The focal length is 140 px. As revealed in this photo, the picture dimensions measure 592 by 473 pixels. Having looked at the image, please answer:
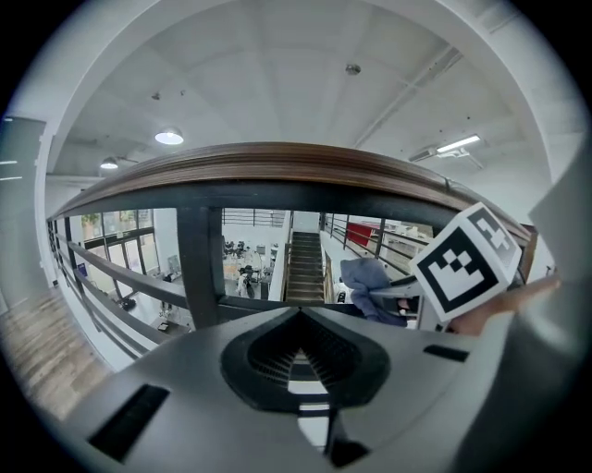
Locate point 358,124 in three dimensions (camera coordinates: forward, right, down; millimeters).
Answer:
(3213, 1712, -3337)

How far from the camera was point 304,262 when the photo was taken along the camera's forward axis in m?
5.271

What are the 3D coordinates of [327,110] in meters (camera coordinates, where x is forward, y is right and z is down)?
(2.879, 0.750, -3.394)

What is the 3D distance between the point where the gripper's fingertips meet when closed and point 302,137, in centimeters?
572.2

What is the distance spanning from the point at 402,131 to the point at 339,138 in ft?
7.016

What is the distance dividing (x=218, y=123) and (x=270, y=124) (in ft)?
5.331

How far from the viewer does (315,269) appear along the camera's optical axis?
5.092m

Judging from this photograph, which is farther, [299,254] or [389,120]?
[299,254]

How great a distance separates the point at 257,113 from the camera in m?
3.060

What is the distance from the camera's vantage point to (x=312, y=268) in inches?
201.62

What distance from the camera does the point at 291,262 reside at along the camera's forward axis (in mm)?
5245

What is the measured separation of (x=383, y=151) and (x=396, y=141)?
83.8cm

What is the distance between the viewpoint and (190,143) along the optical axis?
387.7 centimetres

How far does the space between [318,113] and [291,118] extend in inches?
32.42

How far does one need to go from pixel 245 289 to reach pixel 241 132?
223.47 inches

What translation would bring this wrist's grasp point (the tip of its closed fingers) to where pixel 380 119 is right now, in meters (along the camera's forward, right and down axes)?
(2.448, 2.014, -3.033)

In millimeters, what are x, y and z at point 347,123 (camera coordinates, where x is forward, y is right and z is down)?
(3289, 1400, -3388)

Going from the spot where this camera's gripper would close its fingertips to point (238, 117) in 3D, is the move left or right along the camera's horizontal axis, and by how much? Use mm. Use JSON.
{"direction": "left", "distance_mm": 1805}

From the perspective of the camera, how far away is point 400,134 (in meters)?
2.936

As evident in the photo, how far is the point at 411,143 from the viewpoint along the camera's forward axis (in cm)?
318.4

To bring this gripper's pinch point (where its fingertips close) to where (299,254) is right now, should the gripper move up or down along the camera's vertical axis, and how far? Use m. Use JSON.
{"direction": "down", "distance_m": 0.583}

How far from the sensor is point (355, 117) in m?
2.956

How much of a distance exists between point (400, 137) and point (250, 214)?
6.780 metres
